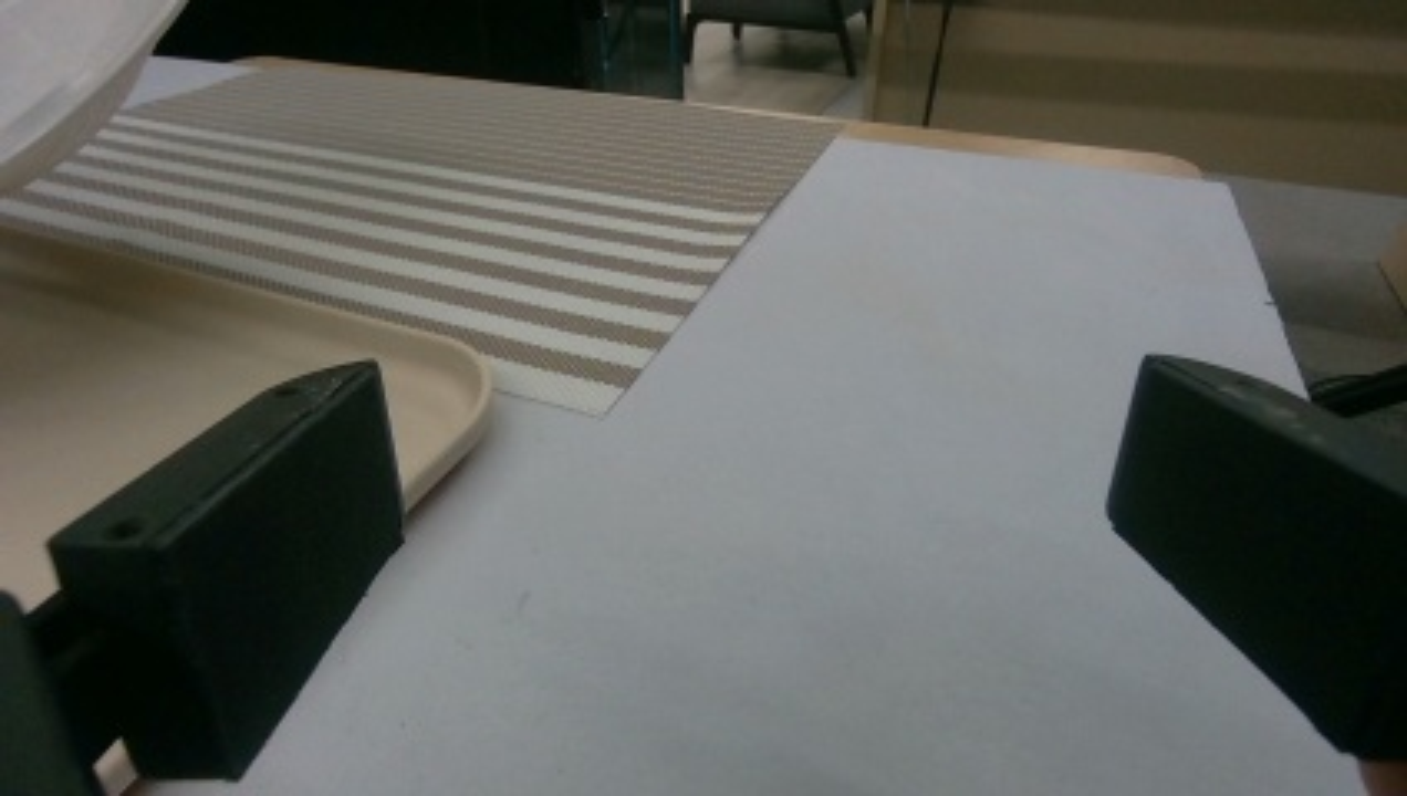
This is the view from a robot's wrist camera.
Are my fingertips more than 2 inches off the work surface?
yes
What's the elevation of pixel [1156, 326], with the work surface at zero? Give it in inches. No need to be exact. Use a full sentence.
Pixel [1156, 326] is 0 inches above the work surface.
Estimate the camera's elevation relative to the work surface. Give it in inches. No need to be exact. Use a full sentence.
The lens's height over the work surface is 5 inches.
